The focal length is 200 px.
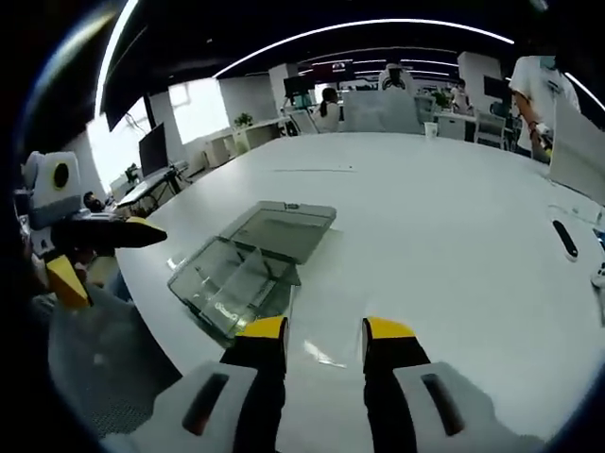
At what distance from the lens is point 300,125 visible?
2.12 metres

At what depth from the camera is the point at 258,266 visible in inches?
9.58

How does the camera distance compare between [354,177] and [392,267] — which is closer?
[392,267]

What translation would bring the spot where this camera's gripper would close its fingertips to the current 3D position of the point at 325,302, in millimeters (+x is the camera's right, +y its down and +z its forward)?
(-3, 29, 95)

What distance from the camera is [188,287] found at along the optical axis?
246 millimetres

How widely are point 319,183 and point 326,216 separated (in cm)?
21.0

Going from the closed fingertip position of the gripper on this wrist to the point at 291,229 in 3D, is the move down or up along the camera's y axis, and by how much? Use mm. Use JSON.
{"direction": "up", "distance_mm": 57}

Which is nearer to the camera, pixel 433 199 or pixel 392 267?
pixel 392 267

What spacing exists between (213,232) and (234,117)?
5.42 meters

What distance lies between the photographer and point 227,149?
13.159 feet

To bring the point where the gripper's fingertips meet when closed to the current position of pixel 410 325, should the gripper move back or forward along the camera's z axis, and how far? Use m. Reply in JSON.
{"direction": "forward", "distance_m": 0.049}

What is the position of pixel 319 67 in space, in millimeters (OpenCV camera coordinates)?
(6, -2399, 2202)

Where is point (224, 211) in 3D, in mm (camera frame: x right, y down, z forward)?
(-239, -48, 466)

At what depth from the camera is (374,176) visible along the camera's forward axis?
484mm

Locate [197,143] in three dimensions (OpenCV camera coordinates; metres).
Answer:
(-2.864, -2.048, 3.740)

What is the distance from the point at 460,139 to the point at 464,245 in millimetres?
2704

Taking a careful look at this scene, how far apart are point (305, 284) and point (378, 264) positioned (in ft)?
0.33

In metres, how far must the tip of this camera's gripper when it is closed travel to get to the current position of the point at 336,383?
0.09

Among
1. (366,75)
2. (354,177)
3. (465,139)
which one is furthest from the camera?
(366,75)

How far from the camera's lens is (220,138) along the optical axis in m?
3.78

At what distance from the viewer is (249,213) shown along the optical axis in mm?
351

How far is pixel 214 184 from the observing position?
68.5 cm

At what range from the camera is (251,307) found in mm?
231

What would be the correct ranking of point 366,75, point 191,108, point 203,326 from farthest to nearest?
point 366,75, point 191,108, point 203,326

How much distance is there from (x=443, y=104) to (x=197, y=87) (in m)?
5.25

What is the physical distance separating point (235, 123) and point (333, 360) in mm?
4726
